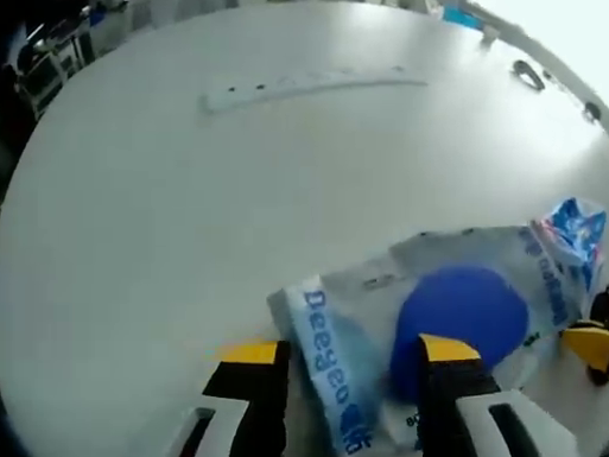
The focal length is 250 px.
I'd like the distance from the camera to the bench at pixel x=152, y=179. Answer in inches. 7.1 inches.
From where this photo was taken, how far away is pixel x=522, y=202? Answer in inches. 7.2 inches.
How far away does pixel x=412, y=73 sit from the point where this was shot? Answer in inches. 11.5 inches.
